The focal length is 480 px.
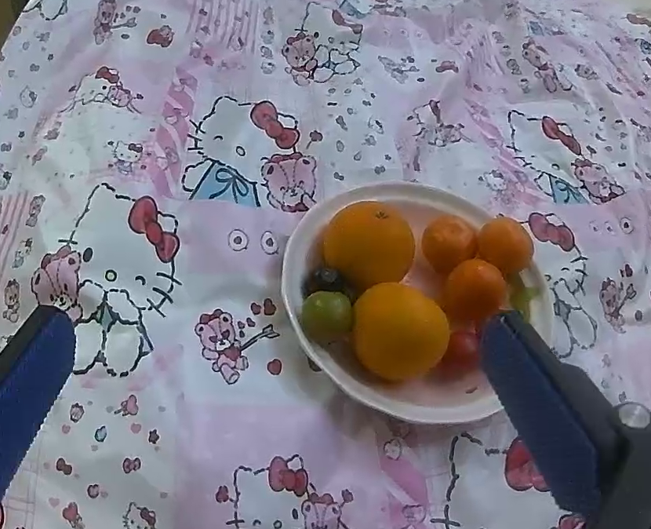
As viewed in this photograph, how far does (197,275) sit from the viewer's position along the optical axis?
12.22 inches

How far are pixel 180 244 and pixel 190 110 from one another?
144mm

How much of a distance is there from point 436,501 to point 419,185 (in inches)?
9.41

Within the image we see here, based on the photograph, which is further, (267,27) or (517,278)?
(267,27)

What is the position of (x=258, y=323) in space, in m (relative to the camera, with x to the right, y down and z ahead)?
(-0.042, 0.038, 0.305)

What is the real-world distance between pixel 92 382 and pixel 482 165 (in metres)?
0.370

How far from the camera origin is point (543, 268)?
1.222ft

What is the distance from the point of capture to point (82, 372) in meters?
0.239

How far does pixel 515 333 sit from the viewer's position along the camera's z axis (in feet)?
0.339

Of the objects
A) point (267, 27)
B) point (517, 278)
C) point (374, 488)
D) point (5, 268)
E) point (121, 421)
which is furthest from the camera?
point (267, 27)

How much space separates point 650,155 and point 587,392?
539 millimetres

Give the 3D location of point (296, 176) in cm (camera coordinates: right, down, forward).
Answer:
(-2.3, -6.8, 37.5)

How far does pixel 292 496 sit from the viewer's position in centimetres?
23.9

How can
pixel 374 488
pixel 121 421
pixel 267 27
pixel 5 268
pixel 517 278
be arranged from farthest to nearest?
pixel 267 27 → pixel 517 278 → pixel 5 268 → pixel 374 488 → pixel 121 421

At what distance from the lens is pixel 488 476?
27.2 cm

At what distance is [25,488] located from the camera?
195 millimetres

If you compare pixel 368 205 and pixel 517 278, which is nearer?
pixel 368 205

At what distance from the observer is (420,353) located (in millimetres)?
277

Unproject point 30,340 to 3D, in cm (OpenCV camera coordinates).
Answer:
(-6.1, 1.9, 8.8)

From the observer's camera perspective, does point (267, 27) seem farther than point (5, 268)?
Yes

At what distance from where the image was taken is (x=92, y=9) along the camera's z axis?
1.263 feet

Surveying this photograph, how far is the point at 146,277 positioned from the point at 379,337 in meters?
0.146

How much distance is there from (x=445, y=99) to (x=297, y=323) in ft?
1.032
